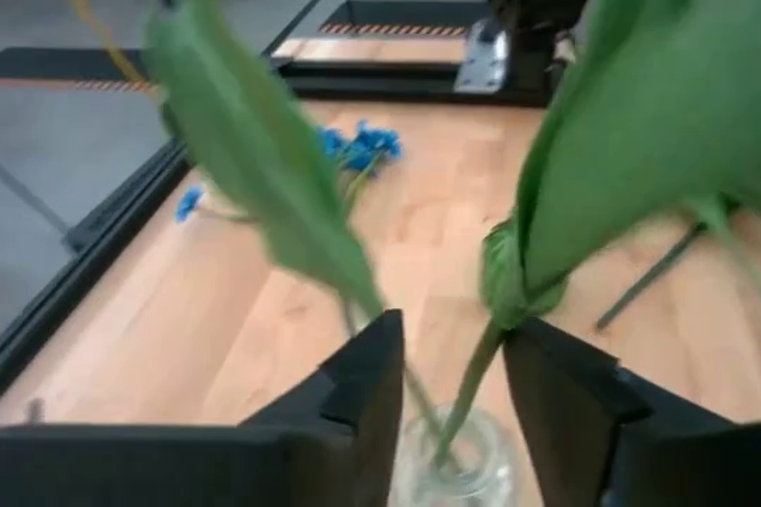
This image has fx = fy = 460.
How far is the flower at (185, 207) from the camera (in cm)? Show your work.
Actual size ≈ 3.8 cm
Endpoints: (177, 221), (198, 186)
Size in the image = √((198 - 177)² + (221 - 186)²) = 41 px
Depth = focal length × actual size / size in the image = 460 × 3.8 / 41 = 42.6 cm
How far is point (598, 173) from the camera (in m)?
0.07
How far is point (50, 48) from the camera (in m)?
3.16
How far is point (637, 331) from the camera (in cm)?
33.2
